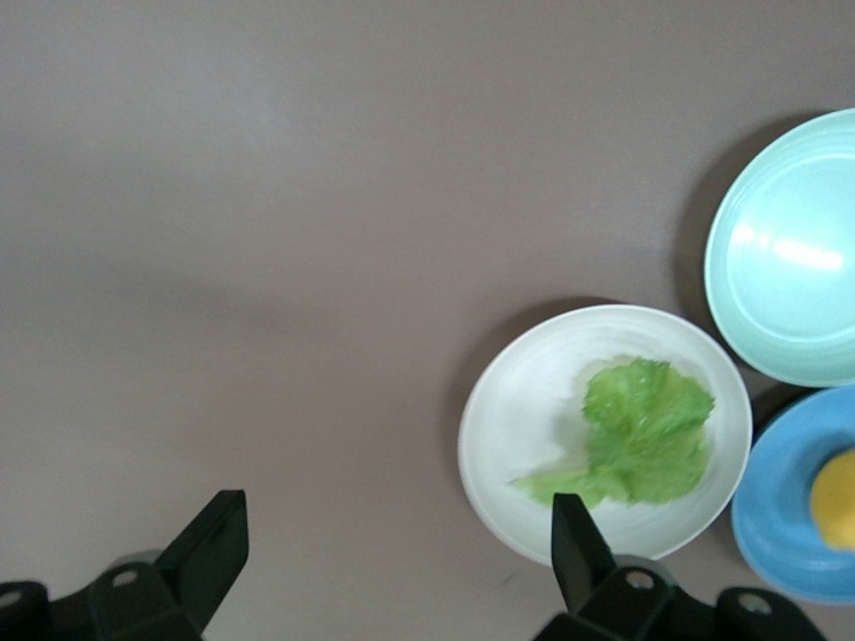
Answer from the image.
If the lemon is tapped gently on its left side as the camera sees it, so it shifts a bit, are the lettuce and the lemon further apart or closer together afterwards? further apart
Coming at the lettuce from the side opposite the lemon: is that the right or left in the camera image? left
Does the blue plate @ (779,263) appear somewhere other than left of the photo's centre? yes
